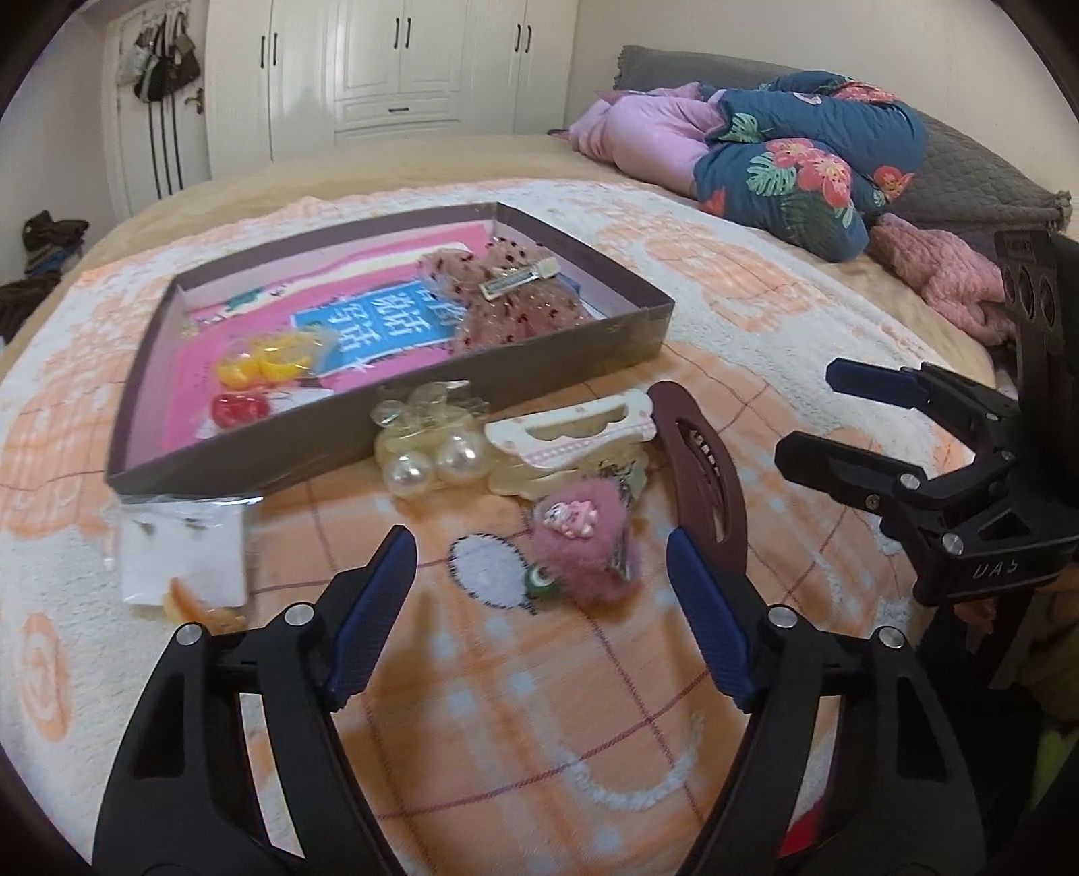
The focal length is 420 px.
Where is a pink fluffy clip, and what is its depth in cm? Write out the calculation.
Location: (578, 524)
Edges: (531, 545), (617, 539)
Size in pixels = sqrt((617 - 531)^2 + (545 - 539)^2) = 86 px
Actual size: about 2.6 cm
Distance from the camera = focal length * actual size / size in pixels = 420 * 2.6 / 86 = 12.7 cm
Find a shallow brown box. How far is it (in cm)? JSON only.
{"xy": [305, 442], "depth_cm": 14.3}
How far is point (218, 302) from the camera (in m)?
0.251
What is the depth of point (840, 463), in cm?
10.6
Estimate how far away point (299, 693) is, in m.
0.049
